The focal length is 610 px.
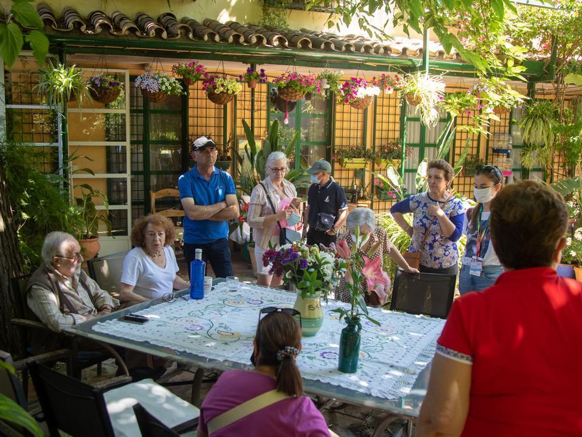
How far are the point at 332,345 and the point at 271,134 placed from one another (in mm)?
5426

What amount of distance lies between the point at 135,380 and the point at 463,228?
2894 millimetres

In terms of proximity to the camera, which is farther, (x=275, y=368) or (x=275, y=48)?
(x=275, y=48)

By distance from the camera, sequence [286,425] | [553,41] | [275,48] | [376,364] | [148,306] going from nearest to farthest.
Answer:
[286,425]
[376,364]
[148,306]
[275,48]
[553,41]

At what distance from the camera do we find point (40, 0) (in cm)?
715

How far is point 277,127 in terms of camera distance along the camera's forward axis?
8.39 metres

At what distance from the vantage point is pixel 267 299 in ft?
14.1

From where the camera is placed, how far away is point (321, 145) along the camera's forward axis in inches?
441

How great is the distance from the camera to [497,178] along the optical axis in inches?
191

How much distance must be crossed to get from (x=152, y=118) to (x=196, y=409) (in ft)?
24.5

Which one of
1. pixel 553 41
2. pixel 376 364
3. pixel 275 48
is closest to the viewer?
pixel 376 364

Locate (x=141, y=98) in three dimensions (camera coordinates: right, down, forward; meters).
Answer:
(-2.41, -1.93, 9.71)

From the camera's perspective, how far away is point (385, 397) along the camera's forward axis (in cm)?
275

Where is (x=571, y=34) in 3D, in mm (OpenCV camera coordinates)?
(4192, -2748, 9172)

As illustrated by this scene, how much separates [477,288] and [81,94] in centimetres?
481

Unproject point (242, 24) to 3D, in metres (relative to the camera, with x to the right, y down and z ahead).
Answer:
(-0.73, -2.88, 9.01)

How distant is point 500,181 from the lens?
4889mm

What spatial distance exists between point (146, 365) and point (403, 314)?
178 centimetres

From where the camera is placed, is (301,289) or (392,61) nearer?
(301,289)

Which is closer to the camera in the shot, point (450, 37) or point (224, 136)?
point (450, 37)

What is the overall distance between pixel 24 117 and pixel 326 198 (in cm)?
401

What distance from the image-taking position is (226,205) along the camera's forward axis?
5480 millimetres

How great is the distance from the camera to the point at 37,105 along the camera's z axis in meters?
7.16
